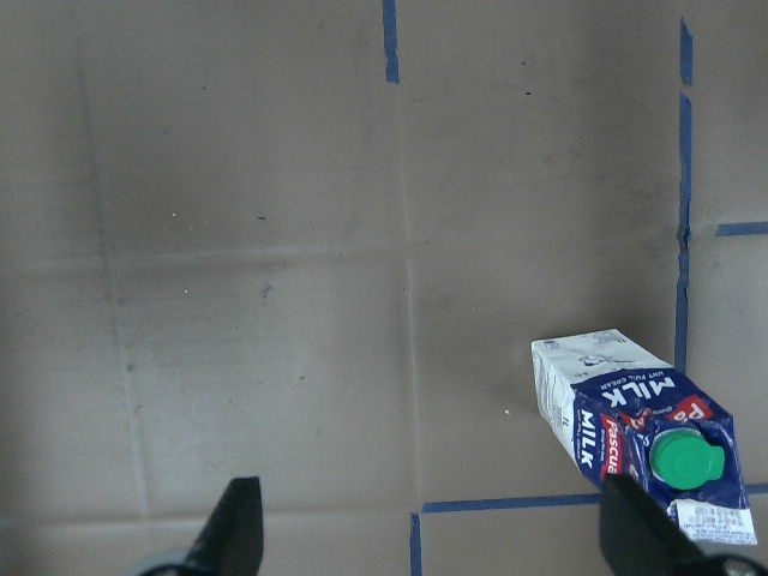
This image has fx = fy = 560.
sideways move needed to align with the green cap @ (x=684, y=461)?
Right 0.145 m.

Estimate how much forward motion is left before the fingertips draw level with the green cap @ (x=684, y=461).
Roughly 0.132 m.

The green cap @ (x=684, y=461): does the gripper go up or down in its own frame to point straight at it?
Down.

